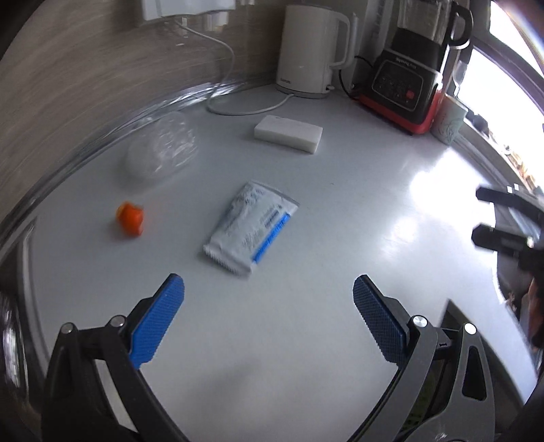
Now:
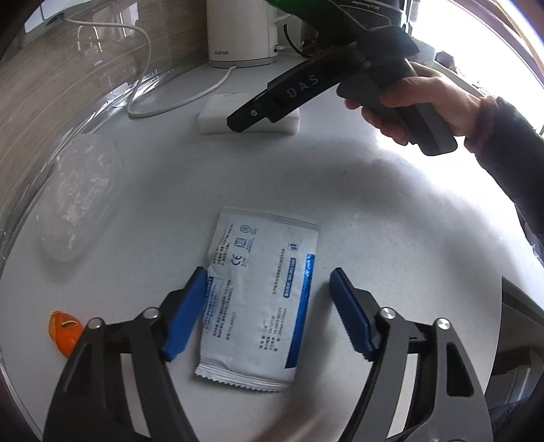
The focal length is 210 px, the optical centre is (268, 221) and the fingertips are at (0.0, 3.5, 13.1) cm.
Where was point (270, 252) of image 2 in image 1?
[266, 204]
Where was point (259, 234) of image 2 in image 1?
[264, 195]
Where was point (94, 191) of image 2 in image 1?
[182, 148]
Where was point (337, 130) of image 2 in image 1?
[342, 158]
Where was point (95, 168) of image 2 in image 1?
[184, 136]
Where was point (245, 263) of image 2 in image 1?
[252, 204]
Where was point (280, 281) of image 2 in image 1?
[266, 218]
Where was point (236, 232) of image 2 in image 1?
[253, 190]
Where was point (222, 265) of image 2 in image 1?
[240, 202]
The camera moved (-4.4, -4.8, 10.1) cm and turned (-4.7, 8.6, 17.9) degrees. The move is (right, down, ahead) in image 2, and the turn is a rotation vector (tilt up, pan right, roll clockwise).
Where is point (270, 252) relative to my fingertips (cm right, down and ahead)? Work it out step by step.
Same point in image 1: (266, 204)
Lens distortion: small
With the camera's turn undone = (266, 204) rotated by (4.7, -8.6, -17.9) degrees = (227, 193)
Parallax in y = 193 - 252 = -59 px
Pixels from centre = 193 - 221 = -28 px
Depth = (focal length · move down - pixels from centre · move ahead) / parallax = (210 · (-4.8) - (-28) · 10.1) / (-59) = (-1008 - (-282.8)) / (-59) = -725.2 / (-59) = 12.3 cm
Right of the camera = (x - centre x) · depth / focal length = (270 - 268) · 12.3 / 210 = 0.1 cm
Down from the camera = (y - centre y) · depth / focal length = (252 - 221) · 12.3 / 210 = 1.8 cm
From the fingertips = (right, down, depth) - fingertips = (0.1, 1.8, 12.3) - (0.0, 3.5, 13.1) = (0.1, -1.7, -0.8) cm
Would the fingertips close on that exact spot? maybe
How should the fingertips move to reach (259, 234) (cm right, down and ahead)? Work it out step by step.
Same point in image 1: (264, 195)
Lens distortion: small
With the camera's turn undone = (264, 195) rotated by (4.7, -8.6, -17.9) degrees = (222, 185)
Parallax in y = 185 - 234 = -49 px
Pixels from centre = 185 - 221 = -36 px
Depth = (focal length · move down - pixels from centre · move ahead) / parallax = (210 · (-4.8) - (-36) · 10.1) / (-49) = (-1008 - (-363.6)) / (-49) = -644.4 / (-49) = 13.2 cm
Right of the camera = (x - centre x) · depth / focal length = (259 - 268) · 13.2 / 210 = -0.6 cm
Down from the camera = (y - centre y) · depth / focal length = (234 - 221) · 13.2 / 210 = 0.8 cm
From the fingertips = (right, down, depth) - fingertips = (-0.6, 0.8, 13.2) - (0.0, 3.5, 13.1) = (-0.6, -2.7, 0.1) cm
Would the fingertips close on that exact spot? no
